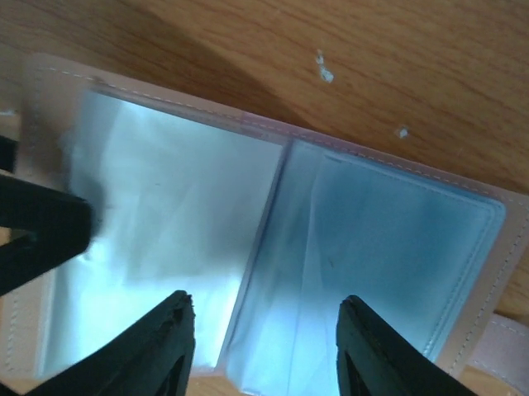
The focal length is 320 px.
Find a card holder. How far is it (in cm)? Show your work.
Location: (342, 219)
Opposite edges: (98, 222), (515, 263)
Size in the image = √((515 − 98)² + (263 − 222)²) = 419 px
True size ≈ 14.3 cm
Distance from the camera = focal length × true size / size in the image = 320 × 14.3 / 419 = 10.9 cm
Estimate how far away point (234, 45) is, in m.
0.112
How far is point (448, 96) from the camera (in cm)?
10.1
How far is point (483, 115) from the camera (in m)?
0.100
